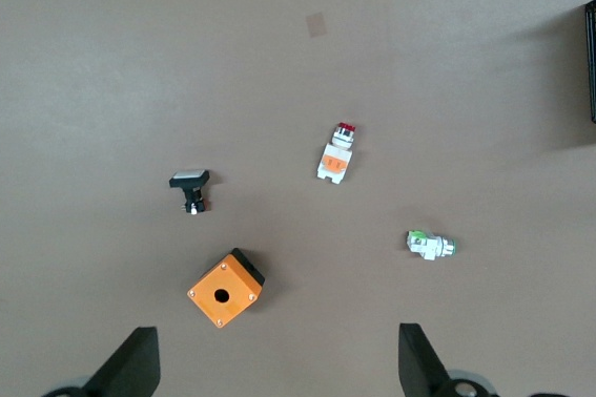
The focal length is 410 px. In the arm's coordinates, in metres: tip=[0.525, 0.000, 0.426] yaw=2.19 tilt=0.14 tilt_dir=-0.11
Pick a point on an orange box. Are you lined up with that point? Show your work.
Orange box: pixel (230, 287)
Where the gripper would land: (328, 168)
Gap right in the image ≈ -0.136 m
Gap up in the image ≈ -0.162 m
Image right, in the arm's axes = (cos(yaw), sin(yaw)) = (cos(2.19), sin(2.19)) = (-0.580, 0.814)
Image up, in the arm's axes = (-sin(yaw), cos(yaw)) = (-0.814, -0.580)
Move = gap right * image right + gap up * image up = -0.136 * (-0.580, 0.814) + (-0.162) * (-0.814, -0.580) = (0.211, -0.017) m
New position = tip + move = (0.525, 0.000) + (0.211, -0.017) = (0.736, -0.017) m
Length of the move = sqrt(0.211^2 + (-0.017)^2) = 0.212 m
Lined up (within 0.02 m)? 0.212 >= 0.02, so no
